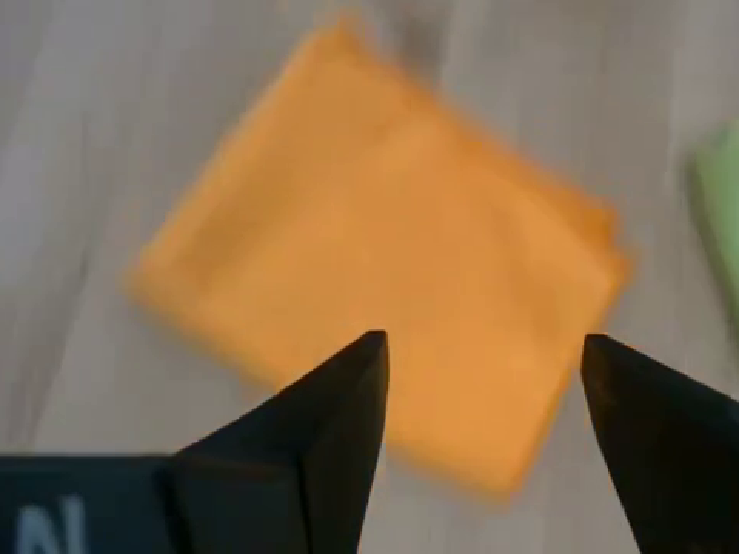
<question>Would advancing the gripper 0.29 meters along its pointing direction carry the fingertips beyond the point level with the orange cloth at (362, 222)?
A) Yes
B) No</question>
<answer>A</answer>
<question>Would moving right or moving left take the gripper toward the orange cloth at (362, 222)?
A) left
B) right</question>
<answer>A</answer>
